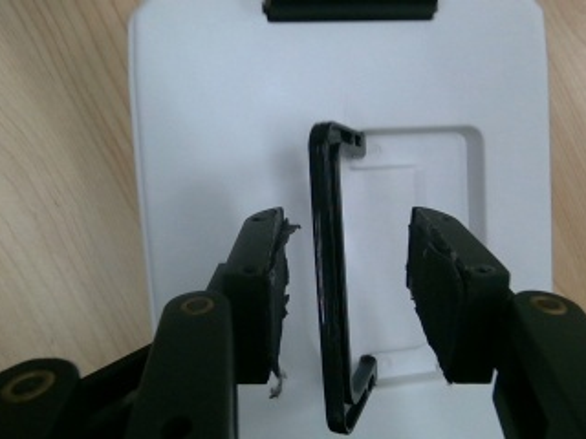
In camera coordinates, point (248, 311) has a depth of 7.6 centimeters.
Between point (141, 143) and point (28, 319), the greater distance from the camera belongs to point (28, 319).
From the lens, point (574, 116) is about 19.5 centimeters away.
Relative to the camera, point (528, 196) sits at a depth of 16.9 centimeters.
